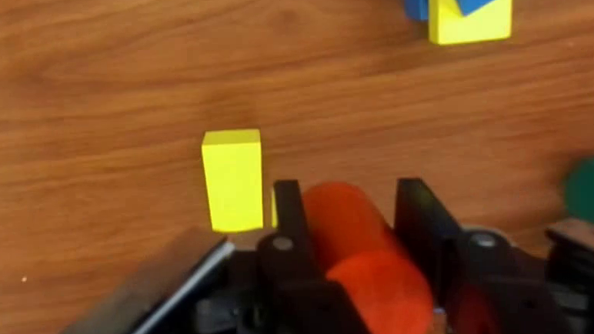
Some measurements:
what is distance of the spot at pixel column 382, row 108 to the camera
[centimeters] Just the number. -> 30.8
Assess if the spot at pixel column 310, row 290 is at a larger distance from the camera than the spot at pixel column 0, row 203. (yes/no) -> No.
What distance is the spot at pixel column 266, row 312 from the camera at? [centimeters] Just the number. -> 11.9
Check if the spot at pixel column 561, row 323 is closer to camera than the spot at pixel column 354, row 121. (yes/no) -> Yes.
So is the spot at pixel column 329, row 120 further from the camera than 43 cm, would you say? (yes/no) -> No.
